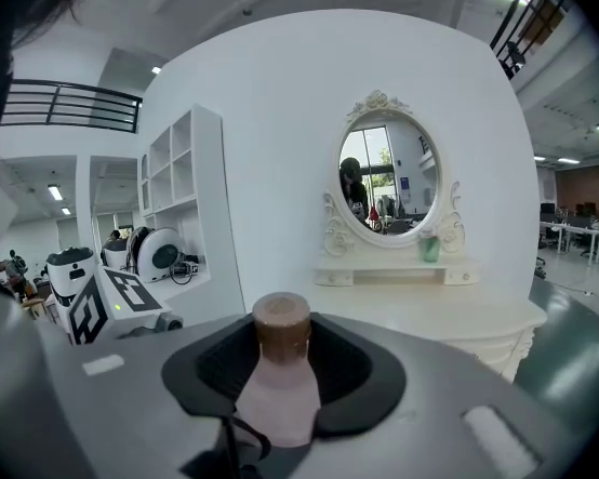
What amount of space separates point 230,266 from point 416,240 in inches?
42.47

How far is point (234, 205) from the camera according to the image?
1.030 meters

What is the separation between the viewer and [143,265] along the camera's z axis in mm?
709

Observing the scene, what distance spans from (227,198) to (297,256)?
63.1cm

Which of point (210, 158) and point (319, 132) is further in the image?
point (210, 158)

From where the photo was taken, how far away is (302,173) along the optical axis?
2.641ft

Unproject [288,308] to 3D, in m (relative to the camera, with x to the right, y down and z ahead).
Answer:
(-0.007, 0.043, 0.097)

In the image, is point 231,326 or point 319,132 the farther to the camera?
point 319,132

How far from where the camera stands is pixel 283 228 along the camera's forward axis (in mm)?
913

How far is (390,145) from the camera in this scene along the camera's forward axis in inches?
24.95

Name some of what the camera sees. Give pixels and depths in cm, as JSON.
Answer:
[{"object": "green cup", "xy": [430, 245], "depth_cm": 56.2}, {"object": "brown cap", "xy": [280, 322], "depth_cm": 8.7}]

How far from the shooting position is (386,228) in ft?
2.325

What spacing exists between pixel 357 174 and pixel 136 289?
810 millimetres

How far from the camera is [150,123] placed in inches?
56.38

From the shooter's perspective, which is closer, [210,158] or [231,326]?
[231,326]

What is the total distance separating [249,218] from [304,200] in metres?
0.391

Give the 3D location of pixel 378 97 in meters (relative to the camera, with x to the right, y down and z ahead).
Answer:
(0.359, -0.606, 0.538)

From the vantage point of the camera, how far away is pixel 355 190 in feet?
2.366
